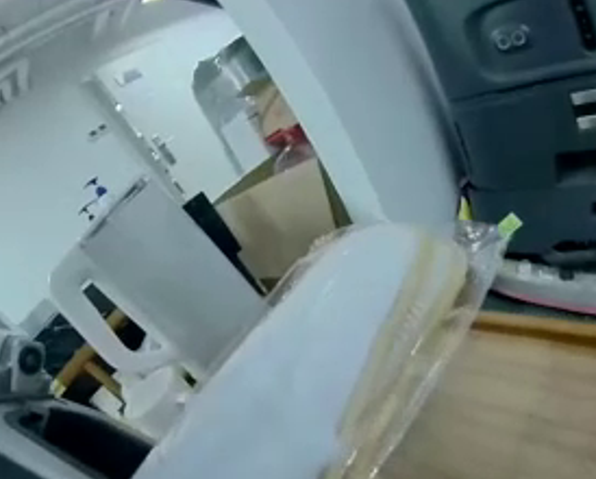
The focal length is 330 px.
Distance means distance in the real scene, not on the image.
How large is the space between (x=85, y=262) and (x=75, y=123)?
3227 millimetres

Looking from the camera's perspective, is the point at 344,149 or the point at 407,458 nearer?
the point at 407,458

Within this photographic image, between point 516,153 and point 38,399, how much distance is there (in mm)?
743

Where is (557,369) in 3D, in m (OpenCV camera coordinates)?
(0.184, 0.074, 0.190)

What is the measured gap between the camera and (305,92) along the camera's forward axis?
655 mm

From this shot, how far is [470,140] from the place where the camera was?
0.649 meters

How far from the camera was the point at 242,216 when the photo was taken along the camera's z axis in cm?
100.6

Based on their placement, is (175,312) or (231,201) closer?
(175,312)

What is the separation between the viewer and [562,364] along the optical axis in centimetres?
19.1

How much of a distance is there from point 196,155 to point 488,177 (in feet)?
10.349

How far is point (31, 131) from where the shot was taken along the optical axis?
2.511m

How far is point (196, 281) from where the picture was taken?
1.238ft

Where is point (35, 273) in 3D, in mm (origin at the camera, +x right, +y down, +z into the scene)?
(-2238, 135, 2372)

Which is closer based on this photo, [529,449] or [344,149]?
[529,449]

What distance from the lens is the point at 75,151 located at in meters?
2.723

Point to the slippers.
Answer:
(305,379)

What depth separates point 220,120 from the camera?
6.449 feet

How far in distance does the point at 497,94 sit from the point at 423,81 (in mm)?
357
